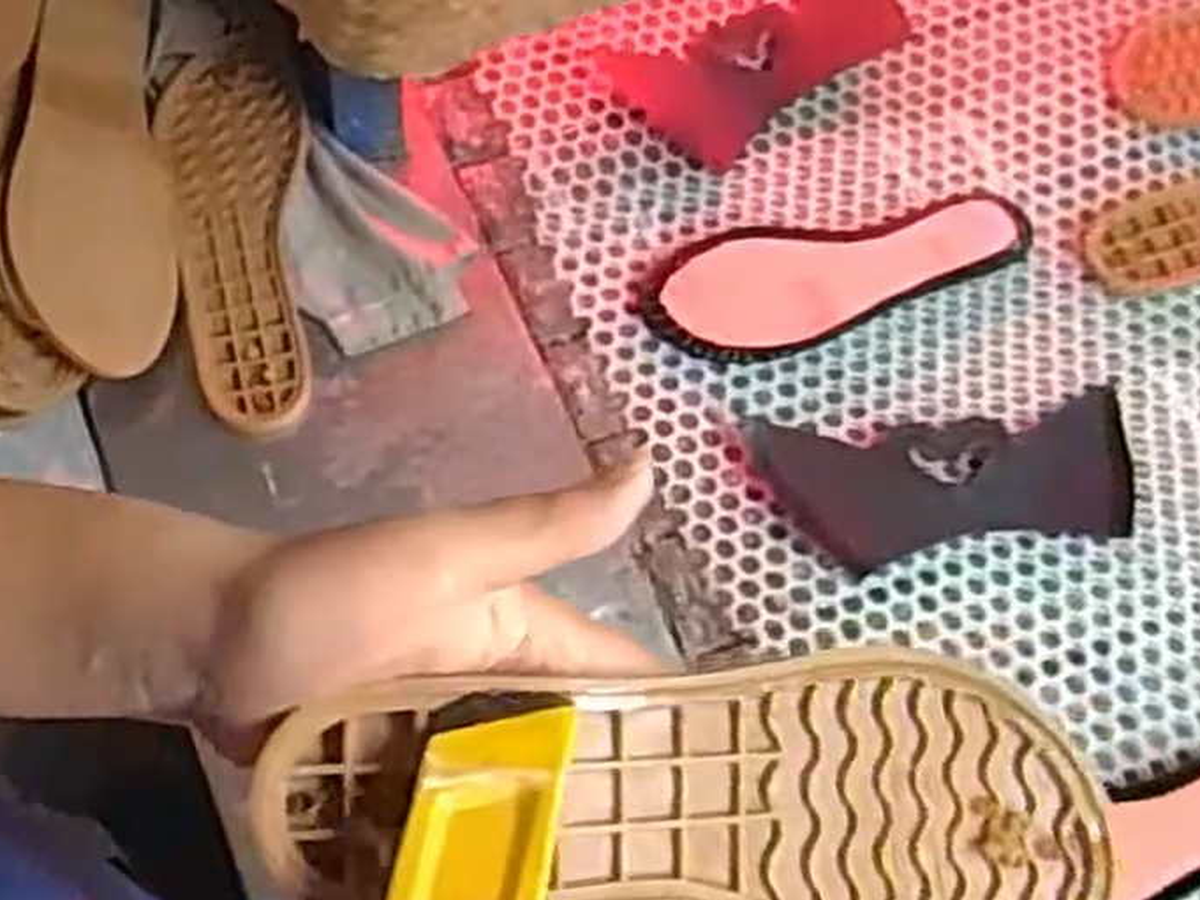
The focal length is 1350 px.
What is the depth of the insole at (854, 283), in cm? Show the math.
Edge pixels: (637, 305), (1028, 246)
Actual size ~ 22.8 cm
Size in pixels = sqrt((1028 - 637)**2 + (305 - 246)**2) = 395 px
Depth = focal length * actual size / size in pixels = 1350 * 22.8 / 395 = 77.9 cm
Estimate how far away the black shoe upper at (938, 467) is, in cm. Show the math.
Edge pixels: (773, 500), (1133, 465)
Actual size ~ 19.7 cm
Size in pixels = sqrt((1133 - 773)**2 + (500 - 465)**2) = 362 px
Depth = focal length * actual size / size in pixels = 1350 * 19.7 / 362 = 73.5 cm
